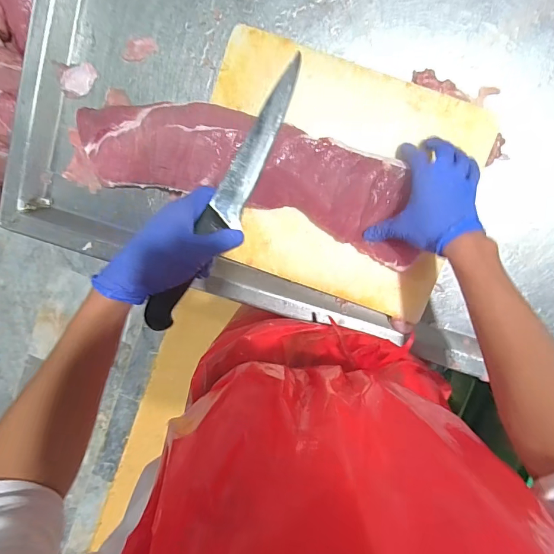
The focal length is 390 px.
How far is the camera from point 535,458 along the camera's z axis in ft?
1.120

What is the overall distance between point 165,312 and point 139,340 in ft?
4.135

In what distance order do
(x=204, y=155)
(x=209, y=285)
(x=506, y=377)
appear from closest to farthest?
1. (x=506, y=377)
2. (x=204, y=155)
3. (x=209, y=285)

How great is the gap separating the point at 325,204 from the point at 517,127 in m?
0.289

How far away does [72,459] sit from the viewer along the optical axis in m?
0.371

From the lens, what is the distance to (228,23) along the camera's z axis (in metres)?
0.546

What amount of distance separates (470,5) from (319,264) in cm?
40.2

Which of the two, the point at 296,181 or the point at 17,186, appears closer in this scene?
the point at 296,181

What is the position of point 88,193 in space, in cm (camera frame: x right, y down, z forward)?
(-28.5, -12.6, 59.1)

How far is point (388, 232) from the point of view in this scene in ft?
1.627

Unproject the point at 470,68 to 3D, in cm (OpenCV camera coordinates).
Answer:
(26.7, -28.8, 54.2)

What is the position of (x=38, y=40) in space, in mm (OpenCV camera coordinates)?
(-331, -329, 545)

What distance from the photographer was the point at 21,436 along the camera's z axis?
339mm

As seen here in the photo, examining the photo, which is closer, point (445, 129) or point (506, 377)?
point (506, 377)

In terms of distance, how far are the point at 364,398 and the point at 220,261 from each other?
33.3 centimetres

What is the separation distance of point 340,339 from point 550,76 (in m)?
0.459

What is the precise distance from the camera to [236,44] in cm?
52.6

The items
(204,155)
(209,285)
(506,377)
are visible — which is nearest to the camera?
(506,377)

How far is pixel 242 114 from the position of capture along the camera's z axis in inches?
20.56

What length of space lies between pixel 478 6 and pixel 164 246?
528 millimetres

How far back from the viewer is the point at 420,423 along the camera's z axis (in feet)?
0.985

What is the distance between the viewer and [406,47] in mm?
539

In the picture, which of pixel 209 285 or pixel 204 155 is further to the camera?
pixel 209 285
